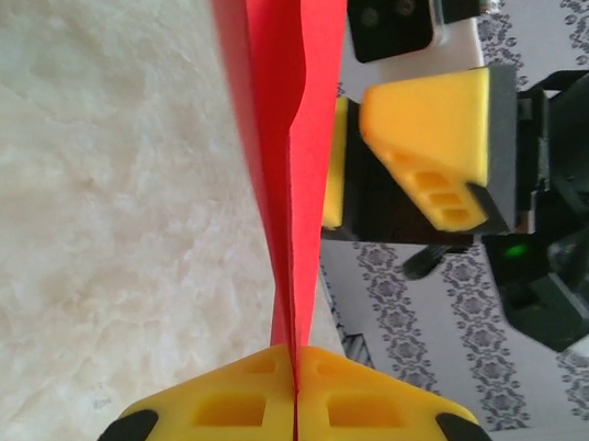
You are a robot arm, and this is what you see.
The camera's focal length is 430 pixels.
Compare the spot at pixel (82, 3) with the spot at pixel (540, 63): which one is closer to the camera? spot at pixel (82, 3)
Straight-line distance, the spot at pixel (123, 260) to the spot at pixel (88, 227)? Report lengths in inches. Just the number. 1.5
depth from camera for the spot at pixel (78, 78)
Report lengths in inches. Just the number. 13.2
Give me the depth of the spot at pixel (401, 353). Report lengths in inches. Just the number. 31.5
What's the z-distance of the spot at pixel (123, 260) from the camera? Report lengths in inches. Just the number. 13.0
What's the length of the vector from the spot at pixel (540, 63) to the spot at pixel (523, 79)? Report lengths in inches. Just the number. 1.2
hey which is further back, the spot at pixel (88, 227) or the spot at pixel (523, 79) spot at pixel (523, 79)
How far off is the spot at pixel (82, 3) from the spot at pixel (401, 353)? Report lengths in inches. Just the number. 28.4
